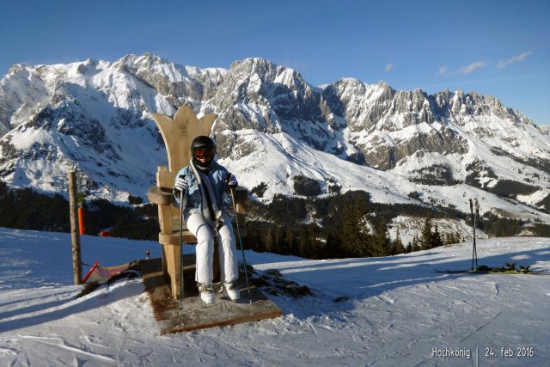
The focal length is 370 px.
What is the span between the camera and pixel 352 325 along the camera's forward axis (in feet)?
16.6

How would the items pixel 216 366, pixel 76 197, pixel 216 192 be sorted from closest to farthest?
pixel 216 366, pixel 216 192, pixel 76 197

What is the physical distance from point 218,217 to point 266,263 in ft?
33.1

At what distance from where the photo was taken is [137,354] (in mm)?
4020

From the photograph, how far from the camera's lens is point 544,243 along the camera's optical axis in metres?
17.8

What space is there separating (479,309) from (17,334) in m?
6.51

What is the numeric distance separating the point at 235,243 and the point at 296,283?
74.2 inches

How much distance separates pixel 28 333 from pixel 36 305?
142 centimetres

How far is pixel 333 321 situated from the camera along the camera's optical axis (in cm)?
519

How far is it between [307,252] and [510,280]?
4741cm

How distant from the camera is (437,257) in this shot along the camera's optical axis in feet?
48.7

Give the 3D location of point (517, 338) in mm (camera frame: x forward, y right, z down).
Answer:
(4652, 3045, 1940)

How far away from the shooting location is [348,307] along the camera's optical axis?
5.85m

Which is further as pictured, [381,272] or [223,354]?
[381,272]

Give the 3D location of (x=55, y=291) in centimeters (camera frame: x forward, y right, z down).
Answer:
(686, -406, 200)

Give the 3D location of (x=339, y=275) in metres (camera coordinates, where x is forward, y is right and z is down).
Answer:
(8.81, 1.52, 2.18)

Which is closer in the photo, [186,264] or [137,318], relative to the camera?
[137,318]

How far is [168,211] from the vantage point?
5.93 metres

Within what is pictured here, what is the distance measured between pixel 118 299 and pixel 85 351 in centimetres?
170

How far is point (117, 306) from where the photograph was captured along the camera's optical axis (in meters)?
5.43

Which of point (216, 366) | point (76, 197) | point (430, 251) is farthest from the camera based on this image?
point (430, 251)

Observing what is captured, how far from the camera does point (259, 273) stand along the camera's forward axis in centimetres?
756
